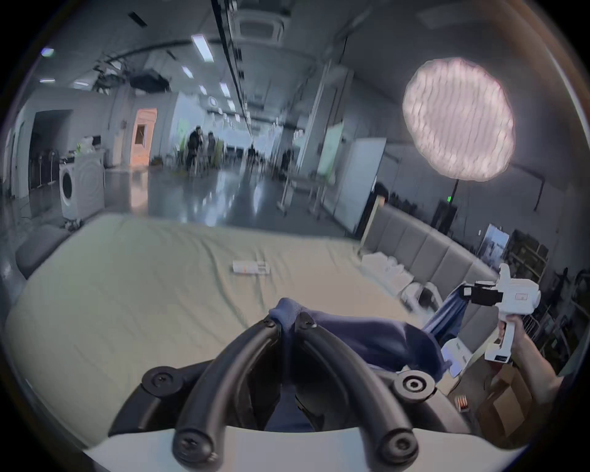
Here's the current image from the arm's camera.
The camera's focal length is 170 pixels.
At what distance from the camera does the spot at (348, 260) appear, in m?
1.029 meters
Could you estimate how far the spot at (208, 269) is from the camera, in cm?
62.5 centimeters
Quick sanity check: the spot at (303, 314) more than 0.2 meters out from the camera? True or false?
false
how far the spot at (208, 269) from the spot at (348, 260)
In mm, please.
780 millimeters
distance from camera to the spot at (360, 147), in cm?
309.0 centimeters
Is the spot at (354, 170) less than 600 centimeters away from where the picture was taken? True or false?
true
